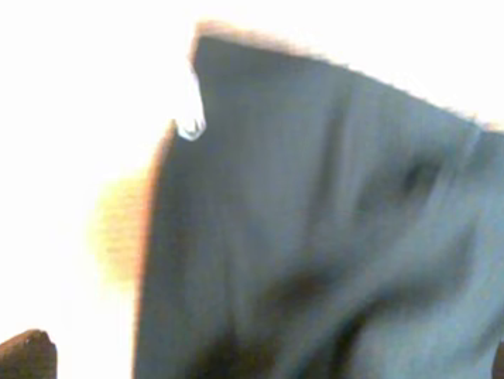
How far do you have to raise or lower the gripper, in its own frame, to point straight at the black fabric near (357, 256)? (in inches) Move the gripper 1.8 inches down.
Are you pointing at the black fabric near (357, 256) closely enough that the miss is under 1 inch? no
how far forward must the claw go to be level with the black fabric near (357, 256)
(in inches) Around 4.2 inches forward.
